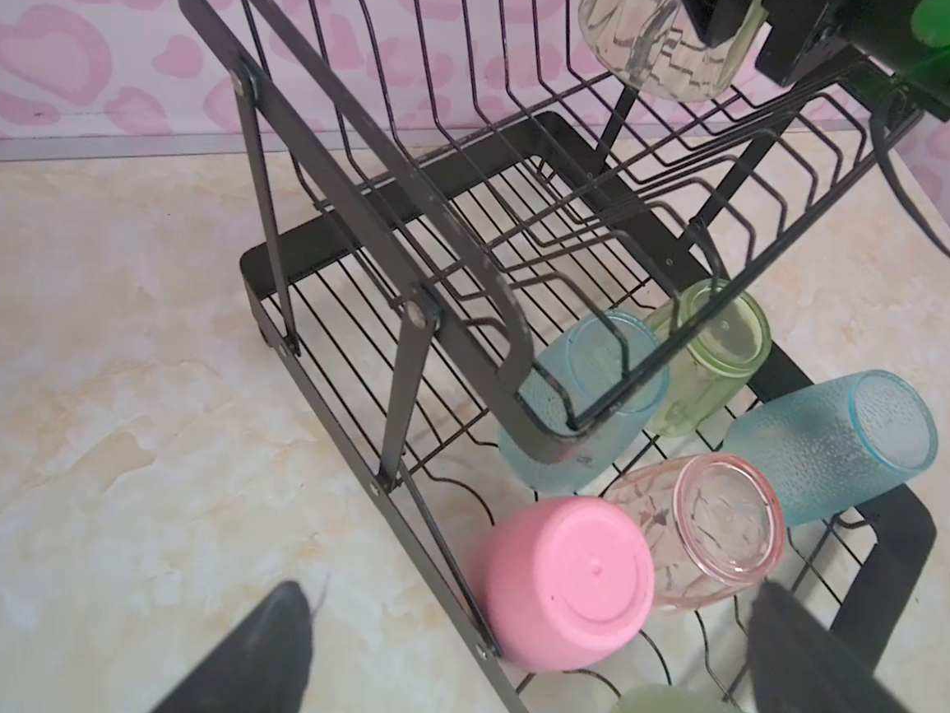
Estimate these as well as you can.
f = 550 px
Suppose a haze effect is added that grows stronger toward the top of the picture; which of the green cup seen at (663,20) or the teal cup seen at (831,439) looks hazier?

The green cup.

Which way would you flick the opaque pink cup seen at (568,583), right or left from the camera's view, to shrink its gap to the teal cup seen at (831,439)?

Right.

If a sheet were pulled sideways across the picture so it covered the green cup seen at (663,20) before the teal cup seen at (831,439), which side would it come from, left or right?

Left.

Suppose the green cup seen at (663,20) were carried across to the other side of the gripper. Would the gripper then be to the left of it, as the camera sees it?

No.

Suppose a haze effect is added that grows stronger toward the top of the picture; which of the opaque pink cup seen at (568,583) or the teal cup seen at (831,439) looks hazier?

The teal cup.

